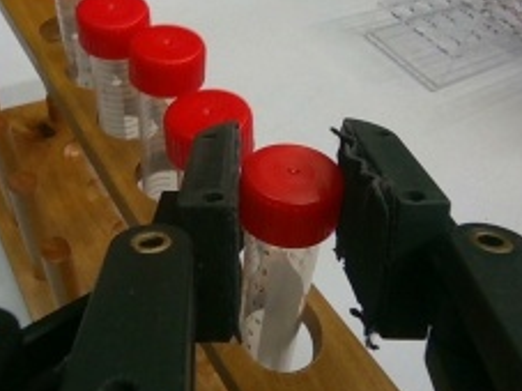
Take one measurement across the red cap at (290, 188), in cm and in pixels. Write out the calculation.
Physical size ≈ 2.0 cm
Edges: (290, 146), (290, 247)
Size in pixels = 247 - 146 = 101 px
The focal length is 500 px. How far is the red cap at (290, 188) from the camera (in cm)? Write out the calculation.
Distance from the camera = focal length * physical size / size in pixels = 500 * 2.0 / 101 = 9.9 cm
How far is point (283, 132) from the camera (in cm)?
31.6
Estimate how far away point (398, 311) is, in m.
0.080
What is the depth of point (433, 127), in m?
0.345
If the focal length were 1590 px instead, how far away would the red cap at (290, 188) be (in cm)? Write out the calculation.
Distance from the camera = focal length * physical size / size in pixels = 1590 * 2.0 / 101 = 31.5 cm
